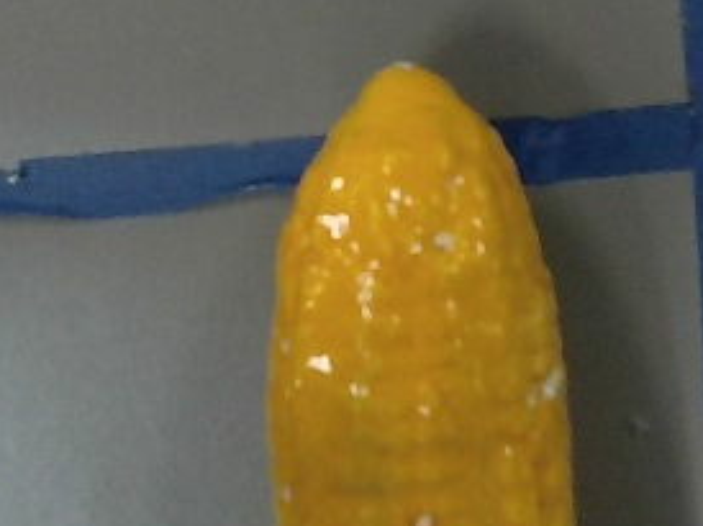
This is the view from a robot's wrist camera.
How far away does point <701, 60> sit from the point where this was shot in cm?
17.0 cm.
Is the camera closer to point <91, 391> than to point <401, 355>?
No.
Point <278, 465> or point <19, 139>, farther from camera?
Point <19, 139>.
Give me the range from the camera to point <119, 109>. I need it in cm.
17.7 cm.
the camera and point <640, 144> more than 7.2 cm apart?
Yes.
